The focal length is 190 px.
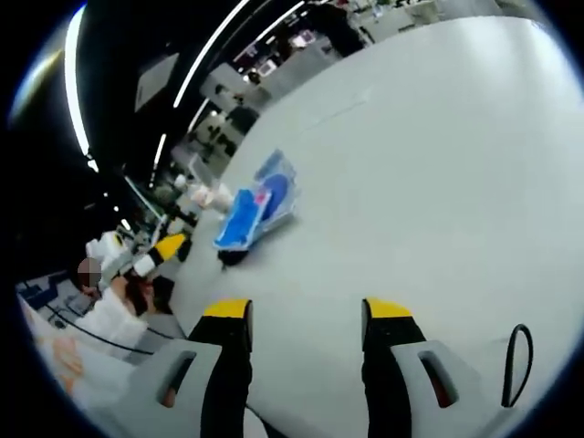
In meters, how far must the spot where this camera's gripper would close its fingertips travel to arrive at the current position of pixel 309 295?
0.081

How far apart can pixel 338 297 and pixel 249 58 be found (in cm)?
394.1

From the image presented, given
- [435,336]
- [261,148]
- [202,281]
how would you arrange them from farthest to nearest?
[261,148] → [202,281] → [435,336]

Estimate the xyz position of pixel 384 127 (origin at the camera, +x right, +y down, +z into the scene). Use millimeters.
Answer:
(129, -134, 256)

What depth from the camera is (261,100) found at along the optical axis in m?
2.447

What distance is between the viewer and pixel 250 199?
35.9 cm

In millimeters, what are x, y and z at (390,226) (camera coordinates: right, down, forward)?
(89, 12, 178)

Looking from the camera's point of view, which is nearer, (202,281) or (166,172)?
(202,281)

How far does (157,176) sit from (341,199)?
540.8 centimetres

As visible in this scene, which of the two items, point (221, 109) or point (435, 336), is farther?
point (221, 109)

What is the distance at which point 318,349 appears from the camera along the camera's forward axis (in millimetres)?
155

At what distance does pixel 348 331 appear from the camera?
0.149m

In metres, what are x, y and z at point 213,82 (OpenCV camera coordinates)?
(-2.034, -3.098, 3.435)

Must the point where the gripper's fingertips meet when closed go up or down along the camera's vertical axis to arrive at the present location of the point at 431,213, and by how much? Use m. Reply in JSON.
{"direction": "up", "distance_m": 0.056}

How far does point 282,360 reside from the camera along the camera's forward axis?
0.170 metres

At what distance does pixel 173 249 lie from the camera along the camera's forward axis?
24.7cm

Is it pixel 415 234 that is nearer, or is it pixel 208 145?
pixel 415 234

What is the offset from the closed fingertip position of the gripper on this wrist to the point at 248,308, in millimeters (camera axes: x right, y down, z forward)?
(-39, -4, -35)

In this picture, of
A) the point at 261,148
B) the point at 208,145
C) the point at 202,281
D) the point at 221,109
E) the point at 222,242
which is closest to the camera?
the point at 222,242

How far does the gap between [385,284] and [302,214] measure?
0.163 m

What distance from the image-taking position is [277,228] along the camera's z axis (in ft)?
1.014

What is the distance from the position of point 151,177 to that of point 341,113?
5.404 metres

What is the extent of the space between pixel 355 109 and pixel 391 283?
1.101ft

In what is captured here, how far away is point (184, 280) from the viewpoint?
53.0 cm

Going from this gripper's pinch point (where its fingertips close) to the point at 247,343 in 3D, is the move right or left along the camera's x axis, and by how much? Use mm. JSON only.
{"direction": "left", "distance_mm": 37}

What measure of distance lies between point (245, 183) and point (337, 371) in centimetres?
50.7

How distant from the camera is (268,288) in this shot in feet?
0.822
